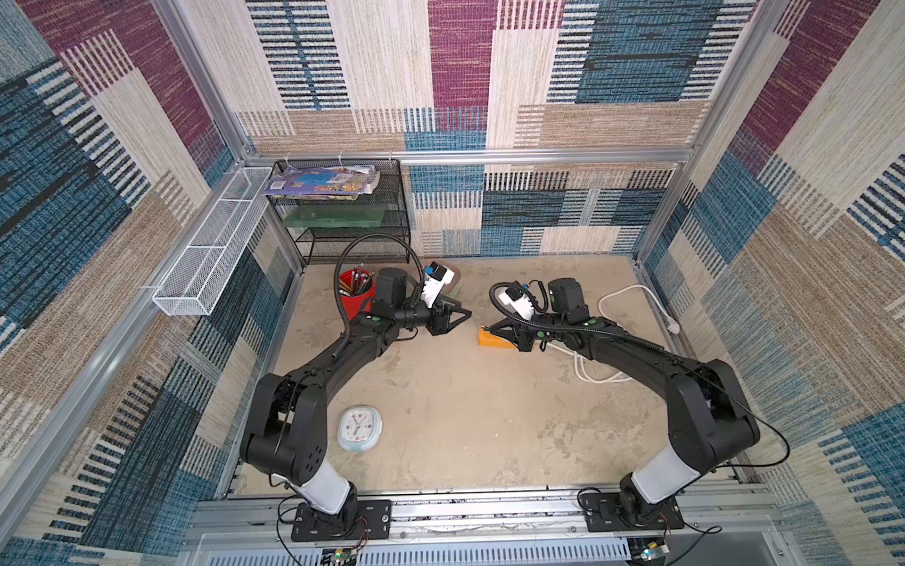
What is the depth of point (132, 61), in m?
0.634
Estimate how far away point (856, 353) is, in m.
0.597
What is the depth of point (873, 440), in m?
0.577
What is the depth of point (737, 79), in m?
0.806
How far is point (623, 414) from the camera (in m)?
0.893
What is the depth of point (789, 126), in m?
0.705
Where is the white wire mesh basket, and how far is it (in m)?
(188, 288), 0.706 m
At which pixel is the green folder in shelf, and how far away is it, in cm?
(304, 215), 100.8 cm
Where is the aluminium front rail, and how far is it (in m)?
(714, 528), 0.703 m
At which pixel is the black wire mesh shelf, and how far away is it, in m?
(374, 226), 0.951 m
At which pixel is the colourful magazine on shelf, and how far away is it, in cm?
(347, 182), 83.0 cm
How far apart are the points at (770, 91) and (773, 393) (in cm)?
63.1
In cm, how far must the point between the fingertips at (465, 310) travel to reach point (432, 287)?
11.7
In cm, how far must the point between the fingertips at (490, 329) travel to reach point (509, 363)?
17.9
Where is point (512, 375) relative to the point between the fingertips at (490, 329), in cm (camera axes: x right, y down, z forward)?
6.9, 13.4, 10.9
